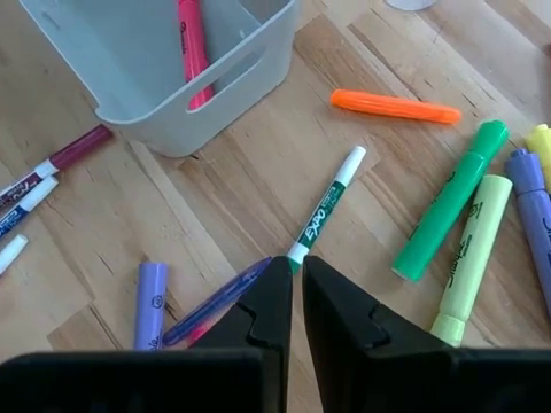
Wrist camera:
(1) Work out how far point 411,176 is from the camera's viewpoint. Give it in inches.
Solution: Approximately 10.2 in.
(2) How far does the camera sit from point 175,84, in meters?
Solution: Somewhere near 0.282 m.
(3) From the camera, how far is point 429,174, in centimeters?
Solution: I'd estimate 25.8 cm.
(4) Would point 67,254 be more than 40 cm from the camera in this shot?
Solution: No.
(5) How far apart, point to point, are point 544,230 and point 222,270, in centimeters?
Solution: Around 20.4 cm.
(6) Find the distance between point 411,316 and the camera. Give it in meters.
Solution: Approximately 0.240 m.
